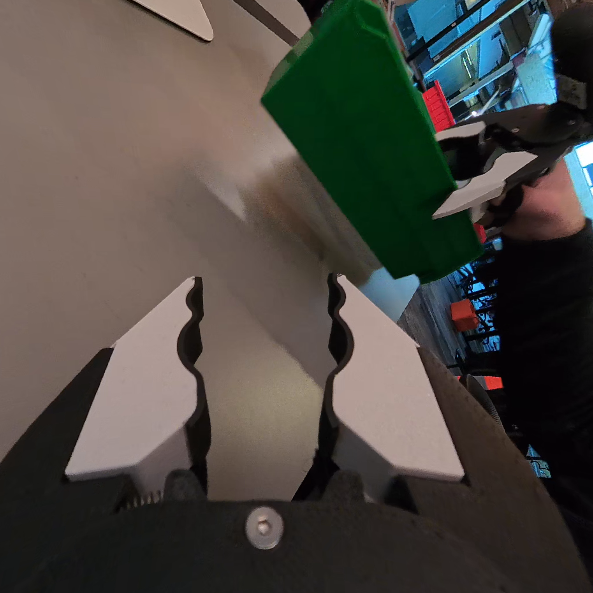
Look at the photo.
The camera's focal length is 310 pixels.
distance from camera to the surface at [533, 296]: 413 millimetres.
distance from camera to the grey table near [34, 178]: 167 millimetres.
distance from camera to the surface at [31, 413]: 131 millimetres.
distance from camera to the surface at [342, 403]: 74 millimetres.
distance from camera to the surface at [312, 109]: 273 millimetres.
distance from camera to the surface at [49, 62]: 200 millimetres.
